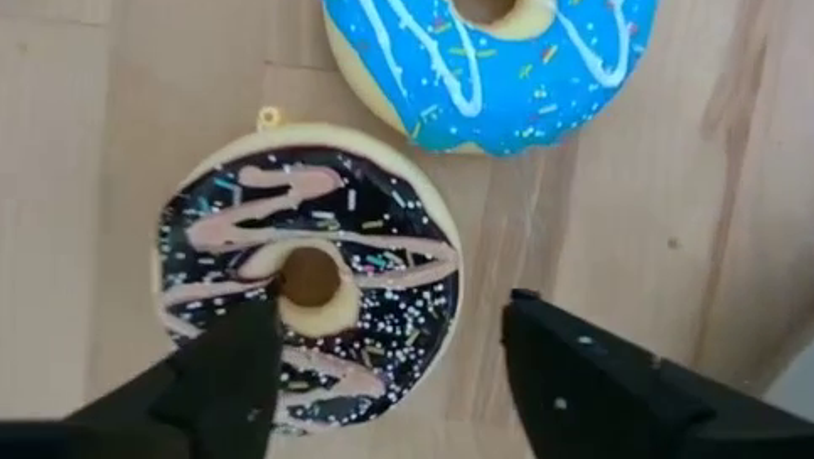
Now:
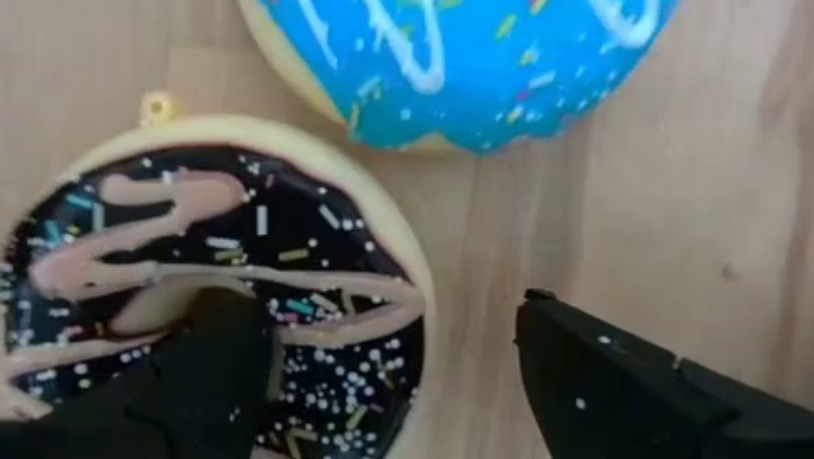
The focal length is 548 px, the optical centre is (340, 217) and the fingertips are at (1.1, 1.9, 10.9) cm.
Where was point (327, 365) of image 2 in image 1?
[394, 302]
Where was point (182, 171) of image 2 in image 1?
[298, 164]
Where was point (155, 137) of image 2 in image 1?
[274, 139]
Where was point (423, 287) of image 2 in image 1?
[458, 249]
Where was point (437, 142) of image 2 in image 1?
[472, 148]
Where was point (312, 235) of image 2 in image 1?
[386, 211]
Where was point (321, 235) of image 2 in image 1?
[392, 211]
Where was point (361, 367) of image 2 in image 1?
[417, 303]
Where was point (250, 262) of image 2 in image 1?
[341, 228]
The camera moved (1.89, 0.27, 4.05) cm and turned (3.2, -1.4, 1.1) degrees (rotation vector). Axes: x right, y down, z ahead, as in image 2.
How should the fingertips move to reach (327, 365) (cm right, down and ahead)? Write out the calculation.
In image 1: (394, 302)
Lens distortion: small
Without the rotation = (394, 302) rotated by (-3.2, 1.4, -1.1) degrees = (410, 333)
Disparity in x = 410 - 327 = 83 px
Pixels from centre = 410 - 340 = 70 px
Depth = (focal length * move right - pixels from centre * move ahead) / disparity = (548 * 1.89 - 70 * 4.05) / 83 = (1035.72 - 283.5) / 83 = 752.22 / 83 = 9.1 cm
Right of the camera = (x - centre x) * depth / focal length = (327 - 340) * 9.1 / 548 = -0.2 cm
Down from the camera = (y - centre y) * depth / focal length = (365 - 217) * 9.1 / 548 = 2.5 cm
Offset = (right, down, depth) - fingertips = (-0.2, 2.5, 9.1) - (1.1, 1.9, 10.9) = (-1.3, 0.6, -1.8) cm
Between the fingers? yes
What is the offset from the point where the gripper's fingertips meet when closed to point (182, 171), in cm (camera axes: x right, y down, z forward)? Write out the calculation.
In image 1: (298, 164)
Lens distortion: small
Without the rotation = (298, 164) rotated by (-3.2, 1.4, -1.1) degrees = (311, 195)
Disparity in x = 311 - 182 = 129 px
Pixels from centre = 311 - 340 = -29 px
Depth = (focal length * move right - pixels from centre * move ahead) / disparity = (548 * 1.89 - (-29) * 4.05) / 129 = (1035.72 - (-117.45)) / 129 = 1153.17 / 129 = 8.9 cm
Right of the camera = (x - centre x) * depth / focal length = (182 - 340) * 8.9 / 548 = -2.6 cm
Down from the camera = (y - centre y) * depth / focal length = (171 - 217) * 8.9 / 548 = -0.7 cm
Offset = (right, down, depth) - fingertips = (-2.6, -0.7, 8.9) - (1.1, 1.9, 10.9) = (-3.7, -2.6, -2.0) cm
Between the fingers? no
